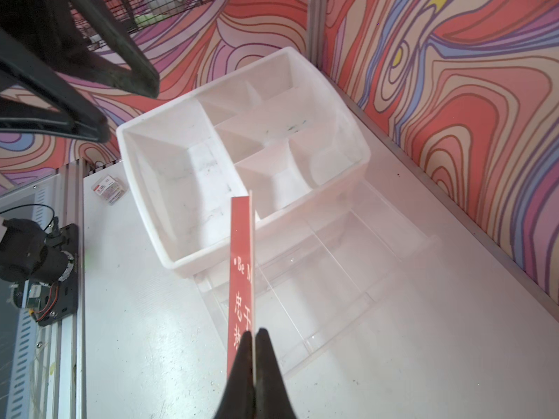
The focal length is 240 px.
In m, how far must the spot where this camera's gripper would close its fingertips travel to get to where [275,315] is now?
0.33

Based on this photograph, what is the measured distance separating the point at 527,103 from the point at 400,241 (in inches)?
9.58

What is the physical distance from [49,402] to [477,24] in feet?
2.85

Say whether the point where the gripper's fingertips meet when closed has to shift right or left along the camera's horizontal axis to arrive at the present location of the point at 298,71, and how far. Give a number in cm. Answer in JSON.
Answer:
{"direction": "right", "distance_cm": 3.1}

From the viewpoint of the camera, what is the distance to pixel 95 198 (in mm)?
542

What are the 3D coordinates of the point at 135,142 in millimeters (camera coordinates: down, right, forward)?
(-76, -176, 269)

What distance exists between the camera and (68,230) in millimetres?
491

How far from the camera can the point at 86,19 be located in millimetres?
124

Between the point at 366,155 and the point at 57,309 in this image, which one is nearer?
the point at 366,155

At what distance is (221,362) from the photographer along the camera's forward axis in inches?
14.58

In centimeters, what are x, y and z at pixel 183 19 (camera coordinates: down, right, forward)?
(-40.0, -21.8, 50.9)

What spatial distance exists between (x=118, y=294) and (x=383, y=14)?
739 mm

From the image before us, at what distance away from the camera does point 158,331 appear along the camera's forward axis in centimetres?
39.6

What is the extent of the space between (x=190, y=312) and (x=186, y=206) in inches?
8.93

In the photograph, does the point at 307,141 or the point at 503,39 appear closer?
the point at 307,141

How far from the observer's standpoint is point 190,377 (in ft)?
1.19

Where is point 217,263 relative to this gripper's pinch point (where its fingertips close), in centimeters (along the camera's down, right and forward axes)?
(0.8, -6.4, 16.9)

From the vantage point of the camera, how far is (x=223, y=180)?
0.928ft

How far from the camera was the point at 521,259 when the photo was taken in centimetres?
43.5

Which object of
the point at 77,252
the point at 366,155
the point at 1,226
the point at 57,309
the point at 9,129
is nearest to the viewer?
the point at 9,129

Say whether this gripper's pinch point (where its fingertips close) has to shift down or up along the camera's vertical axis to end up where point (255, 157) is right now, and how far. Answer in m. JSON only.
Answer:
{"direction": "up", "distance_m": 0.104}

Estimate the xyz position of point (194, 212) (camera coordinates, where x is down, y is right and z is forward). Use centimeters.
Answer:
(0.3, -10.2, 27.0)

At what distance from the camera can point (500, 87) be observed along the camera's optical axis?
0.38 meters

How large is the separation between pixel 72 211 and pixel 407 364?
0.73 metres

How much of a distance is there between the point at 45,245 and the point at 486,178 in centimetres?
81.4

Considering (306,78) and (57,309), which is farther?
(57,309)

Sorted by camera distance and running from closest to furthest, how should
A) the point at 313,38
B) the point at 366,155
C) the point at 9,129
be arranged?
the point at 9,129
the point at 366,155
the point at 313,38
